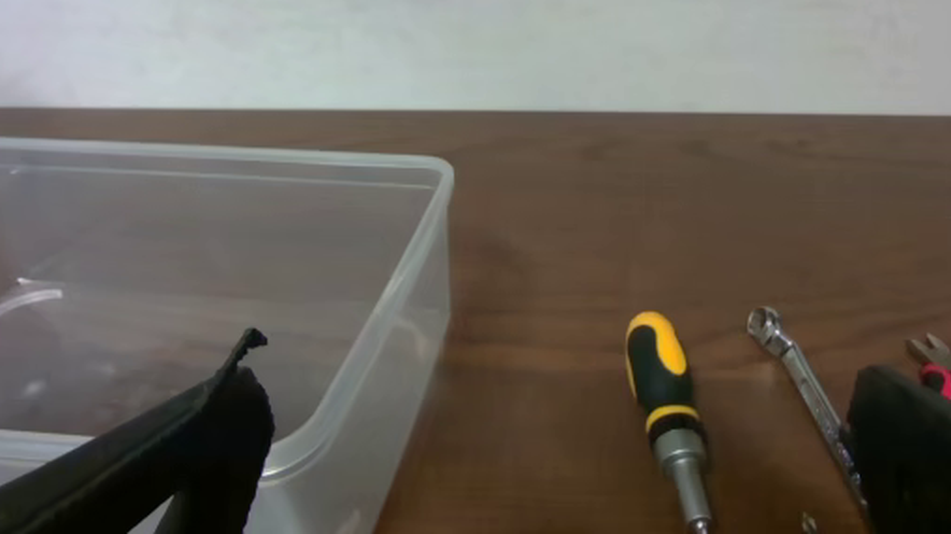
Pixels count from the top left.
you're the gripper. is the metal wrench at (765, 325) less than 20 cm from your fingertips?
no

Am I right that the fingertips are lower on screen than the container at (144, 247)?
yes

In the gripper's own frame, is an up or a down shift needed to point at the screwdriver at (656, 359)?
down

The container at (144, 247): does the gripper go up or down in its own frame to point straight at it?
down

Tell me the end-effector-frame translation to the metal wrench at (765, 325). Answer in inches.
5 in to the right / 5 in down / 8 in forward

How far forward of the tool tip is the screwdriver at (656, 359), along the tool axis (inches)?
about 6 in

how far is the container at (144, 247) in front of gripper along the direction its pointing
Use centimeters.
about 22 cm

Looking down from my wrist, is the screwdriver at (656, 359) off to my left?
no

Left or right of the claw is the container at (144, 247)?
left

